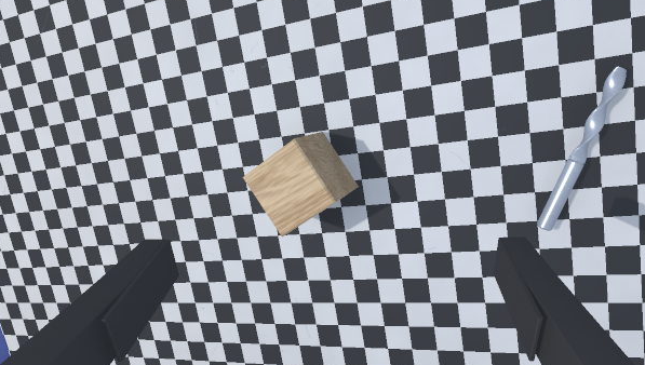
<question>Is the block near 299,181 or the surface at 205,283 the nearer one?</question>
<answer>The block near 299,181 is the nearer one.</answer>
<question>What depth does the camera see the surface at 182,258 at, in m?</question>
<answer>It's 0.374 metres away.</answer>
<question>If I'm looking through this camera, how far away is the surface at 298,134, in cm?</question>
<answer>Looks like 30.6 centimetres.</answer>
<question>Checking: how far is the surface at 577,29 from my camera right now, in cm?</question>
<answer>It's roughly 22.3 centimetres from the lens.</answer>
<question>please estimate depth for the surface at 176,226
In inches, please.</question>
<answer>I'd say 14.5 inches.</answer>
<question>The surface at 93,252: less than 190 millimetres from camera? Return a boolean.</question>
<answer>false</answer>
